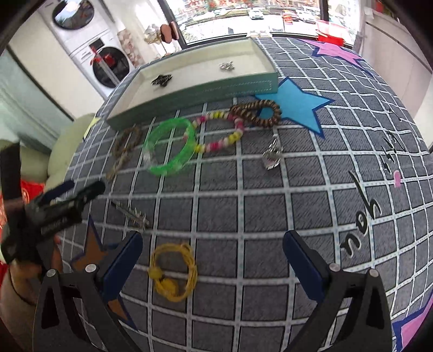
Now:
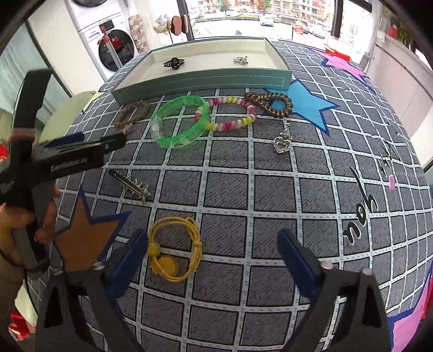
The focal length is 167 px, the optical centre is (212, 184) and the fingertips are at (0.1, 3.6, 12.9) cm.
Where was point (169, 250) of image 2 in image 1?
[170, 273]
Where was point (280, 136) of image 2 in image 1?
[269, 149]
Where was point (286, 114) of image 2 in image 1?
[275, 122]
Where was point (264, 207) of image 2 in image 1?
[254, 228]
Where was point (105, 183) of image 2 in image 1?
[110, 213]
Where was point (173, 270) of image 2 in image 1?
[174, 290]
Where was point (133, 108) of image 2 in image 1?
[127, 135]
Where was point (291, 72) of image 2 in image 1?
[278, 72]
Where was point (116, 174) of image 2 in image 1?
[118, 204]
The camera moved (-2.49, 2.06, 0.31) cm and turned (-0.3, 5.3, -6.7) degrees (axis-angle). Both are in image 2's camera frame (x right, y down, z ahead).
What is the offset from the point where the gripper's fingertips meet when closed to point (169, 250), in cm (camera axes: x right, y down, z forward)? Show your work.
Same point in image 1: (170, 273)
Lens distortion: too large to triangulate
Depth by eye: about 12.8 cm
Right of the camera: about -3.5 cm
Down from the camera: about 5.4 cm
Offset = (right, down, depth) - fingertips = (-3.5, 5.4, 12.8) - (0.1, 3.6, 12.9) = (-3.6, 1.8, -0.1) cm
Between the fingers? maybe
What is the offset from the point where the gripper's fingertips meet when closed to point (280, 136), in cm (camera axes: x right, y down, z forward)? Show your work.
Same point in image 1: (269, 149)
Lens distortion: too large to triangulate
Depth by eye: about 16.1 cm
Right of the camera: about 7.3 cm
Down from the camera: about -5.1 cm
Offset = (right, down, depth) - fingertips = (7.3, -5.1, 16.1) - (0.1, 3.6, 12.9) = (7.2, -8.7, 3.2) cm
Between the fingers? no
